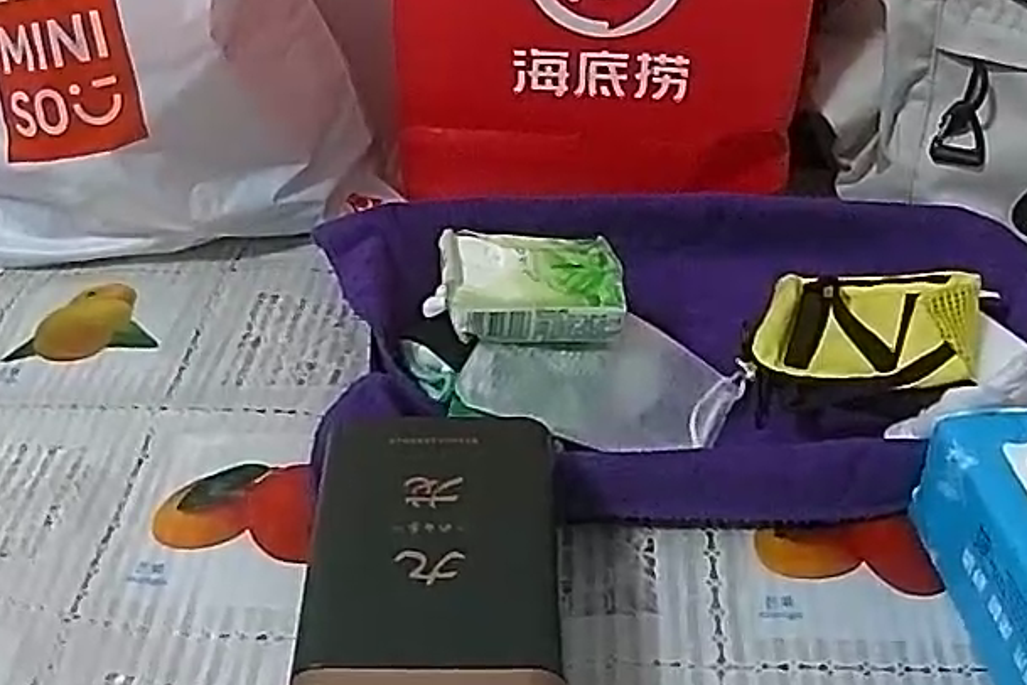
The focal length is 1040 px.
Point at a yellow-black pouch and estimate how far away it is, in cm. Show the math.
Position in the image: (867, 329)
Edges: (749, 336), (981, 331)
Size in pixels = sqrt((981 - 749)**2 + (336 - 331)**2) = 232 px
Actual size ~ 10.6 cm
Distance = focal length * actual size / size in pixels = 1040 * 10.6 / 232 = 47.5 cm
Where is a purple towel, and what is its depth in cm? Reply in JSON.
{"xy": [817, 471], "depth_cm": 40.1}
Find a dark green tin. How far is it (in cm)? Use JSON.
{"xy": [430, 614], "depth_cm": 29.4}
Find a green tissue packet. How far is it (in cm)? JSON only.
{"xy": [532, 292], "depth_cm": 41.5}
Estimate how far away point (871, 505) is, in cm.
41.5
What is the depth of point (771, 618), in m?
0.388
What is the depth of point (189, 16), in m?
0.413
